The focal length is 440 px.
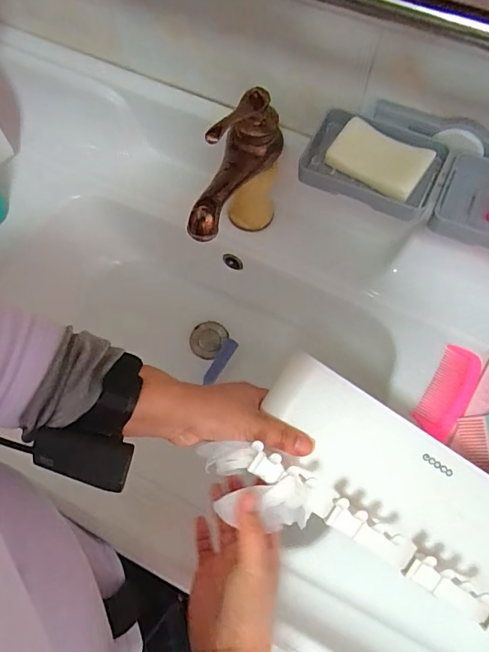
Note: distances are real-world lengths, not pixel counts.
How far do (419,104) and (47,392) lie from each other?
1.363 feet

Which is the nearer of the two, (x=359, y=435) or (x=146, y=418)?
(x=146, y=418)

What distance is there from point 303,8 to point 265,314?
0.384 metres

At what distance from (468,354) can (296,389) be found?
0.246 metres

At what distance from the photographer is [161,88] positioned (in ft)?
1.833

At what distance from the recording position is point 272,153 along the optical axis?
1.505ft

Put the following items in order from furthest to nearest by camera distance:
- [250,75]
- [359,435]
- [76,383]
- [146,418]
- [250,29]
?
[250,75] → [250,29] → [359,435] → [146,418] → [76,383]

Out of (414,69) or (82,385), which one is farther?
(414,69)

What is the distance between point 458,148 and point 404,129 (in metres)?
0.053

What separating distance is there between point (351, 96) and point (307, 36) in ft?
0.228

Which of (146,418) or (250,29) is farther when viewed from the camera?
(250,29)

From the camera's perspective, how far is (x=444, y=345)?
0.523m

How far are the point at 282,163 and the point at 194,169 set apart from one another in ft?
0.401

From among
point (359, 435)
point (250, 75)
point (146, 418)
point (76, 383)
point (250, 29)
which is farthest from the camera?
point (250, 75)

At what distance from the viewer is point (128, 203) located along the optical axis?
613 mm

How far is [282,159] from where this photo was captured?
55.5 centimetres

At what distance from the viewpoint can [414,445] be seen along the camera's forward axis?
0.389 m

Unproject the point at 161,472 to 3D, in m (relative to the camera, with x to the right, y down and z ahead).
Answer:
(-0.080, 0.142, 0.426)

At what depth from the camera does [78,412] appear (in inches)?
12.64

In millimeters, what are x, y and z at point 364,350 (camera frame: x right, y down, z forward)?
(155, 31, 563)

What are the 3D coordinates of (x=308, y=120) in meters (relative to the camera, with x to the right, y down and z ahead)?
(0.072, -0.232, 0.494)

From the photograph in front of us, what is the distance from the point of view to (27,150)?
2.124 ft

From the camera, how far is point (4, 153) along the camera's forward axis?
0.615 metres
